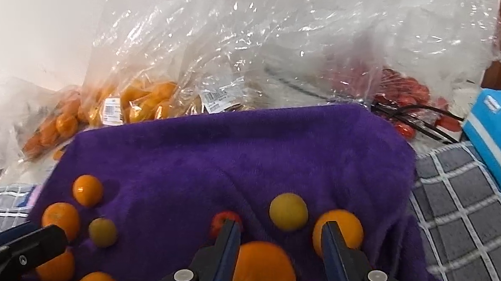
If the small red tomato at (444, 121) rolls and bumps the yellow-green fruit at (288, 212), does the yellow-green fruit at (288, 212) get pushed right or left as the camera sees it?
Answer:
left
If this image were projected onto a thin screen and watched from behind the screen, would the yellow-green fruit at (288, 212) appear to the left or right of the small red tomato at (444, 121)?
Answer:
right
